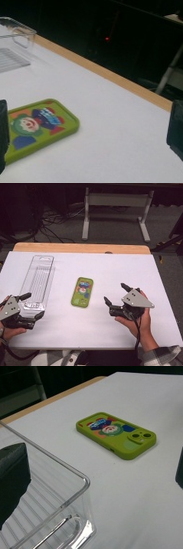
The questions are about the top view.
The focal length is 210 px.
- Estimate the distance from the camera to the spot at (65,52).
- 60.1 cm.
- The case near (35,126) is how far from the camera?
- 27.3 cm from the camera.
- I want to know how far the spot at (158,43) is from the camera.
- Approximately 165.1 cm.
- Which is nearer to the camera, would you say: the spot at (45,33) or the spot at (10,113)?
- That would be the spot at (10,113).
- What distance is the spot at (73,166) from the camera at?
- Estimated at 25.2 cm.
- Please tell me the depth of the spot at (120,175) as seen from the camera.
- It's about 26.2 cm away.
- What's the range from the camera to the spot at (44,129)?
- Roughly 27.4 cm.
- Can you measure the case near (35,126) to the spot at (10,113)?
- It comes to 4.4 cm.
